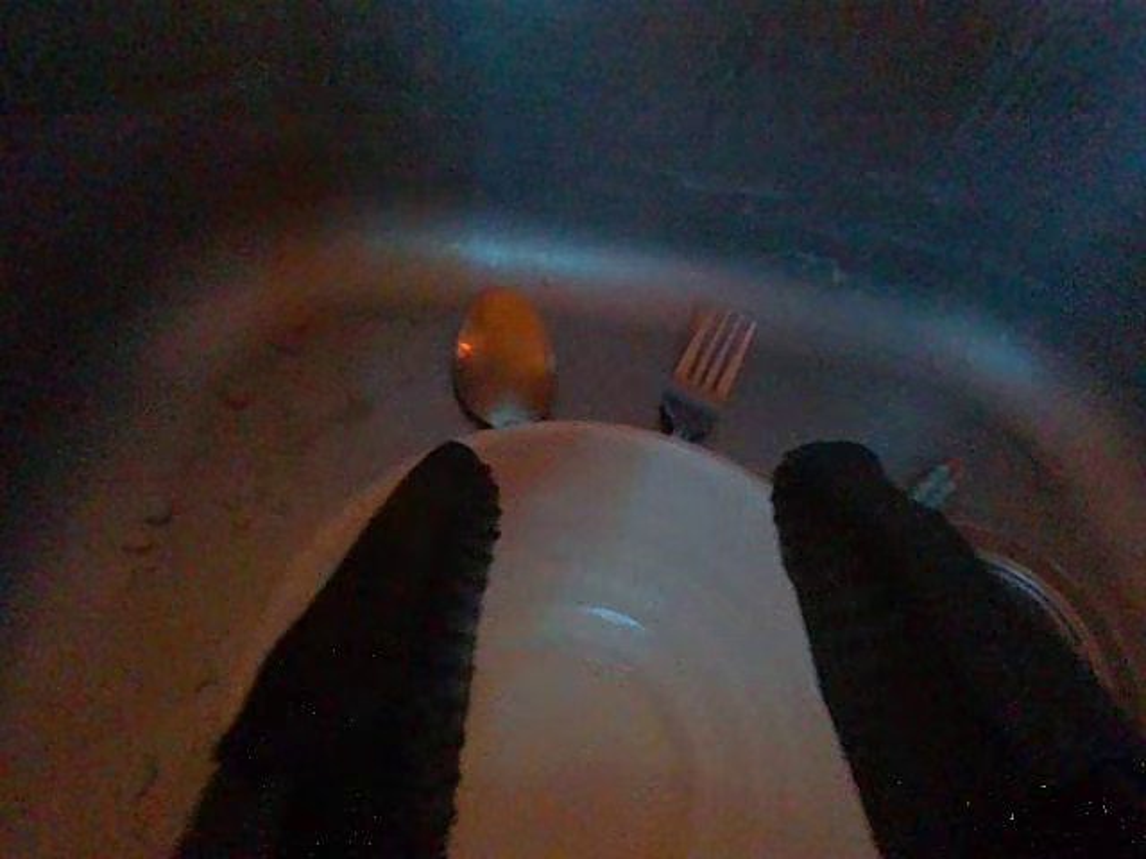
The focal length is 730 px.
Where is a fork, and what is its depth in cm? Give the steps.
Position in the image: (699, 392)
Edge pixels: (679, 362), (733, 386)
Apparent size = sqrt((733 - 679)**2 + (386 - 362)**2) = 59 px
True size ~ 2.5 cm
Depth = focal length * true size / apparent size = 730 * 2.5 / 59 = 30.9 cm
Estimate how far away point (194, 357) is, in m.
0.241
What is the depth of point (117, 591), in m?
0.200
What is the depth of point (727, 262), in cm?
30.2
